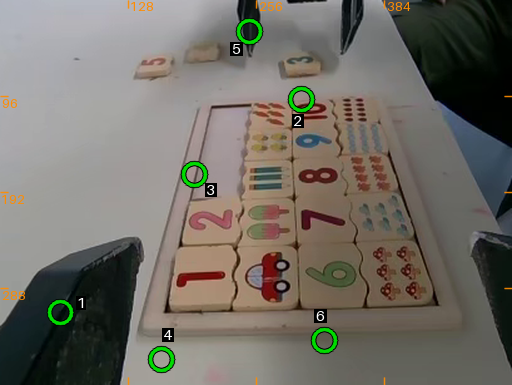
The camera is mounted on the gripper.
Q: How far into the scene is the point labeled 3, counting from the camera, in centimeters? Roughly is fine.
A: about 29cm
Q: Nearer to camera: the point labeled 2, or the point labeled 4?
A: the point labeled 4
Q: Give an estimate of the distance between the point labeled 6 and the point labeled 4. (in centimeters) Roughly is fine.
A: about 6cm
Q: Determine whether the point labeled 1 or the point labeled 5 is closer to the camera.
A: the point labeled 1
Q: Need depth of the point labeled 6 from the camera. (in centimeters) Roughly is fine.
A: about 19cm
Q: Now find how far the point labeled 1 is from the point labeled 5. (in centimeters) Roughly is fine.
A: about 39cm
